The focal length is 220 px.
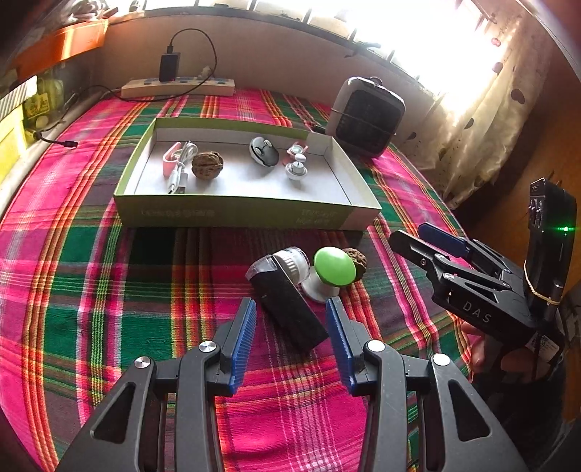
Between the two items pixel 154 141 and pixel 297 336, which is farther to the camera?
pixel 154 141

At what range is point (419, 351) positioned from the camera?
167 millimetres

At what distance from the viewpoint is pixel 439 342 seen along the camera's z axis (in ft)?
0.59

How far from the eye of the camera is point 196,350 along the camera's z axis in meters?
0.07

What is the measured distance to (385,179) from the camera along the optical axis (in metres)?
0.35

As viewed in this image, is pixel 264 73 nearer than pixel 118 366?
No

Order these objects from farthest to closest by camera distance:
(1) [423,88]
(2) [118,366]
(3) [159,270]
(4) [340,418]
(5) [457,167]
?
(5) [457,167] > (1) [423,88] > (3) [159,270] > (4) [340,418] > (2) [118,366]

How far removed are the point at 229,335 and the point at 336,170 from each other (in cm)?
26.3

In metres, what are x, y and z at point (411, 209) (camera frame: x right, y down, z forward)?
(0.196, -0.060, 0.320)

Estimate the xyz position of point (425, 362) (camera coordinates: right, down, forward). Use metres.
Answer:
(0.053, 0.046, 0.068)

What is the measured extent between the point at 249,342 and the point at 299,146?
0.24 metres

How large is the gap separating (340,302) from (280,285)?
4.5 centimetres

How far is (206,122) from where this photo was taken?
0.752 ft

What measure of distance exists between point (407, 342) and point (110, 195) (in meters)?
0.32

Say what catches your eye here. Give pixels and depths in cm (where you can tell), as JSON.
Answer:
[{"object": "black charger", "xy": [169, 67]}, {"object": "green-and-white box", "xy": [247, 212], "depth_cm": 17.5}, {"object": "grey heater", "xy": [367, 116], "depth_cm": 30.7}, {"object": "white round cap", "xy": [293, 264], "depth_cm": 15.3}, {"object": "walnut", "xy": [358, 260], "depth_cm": 18.0}]

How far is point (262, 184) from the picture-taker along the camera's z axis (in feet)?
0.76

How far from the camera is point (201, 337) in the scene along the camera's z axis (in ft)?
0.42

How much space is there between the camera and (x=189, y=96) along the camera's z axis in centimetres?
34.7
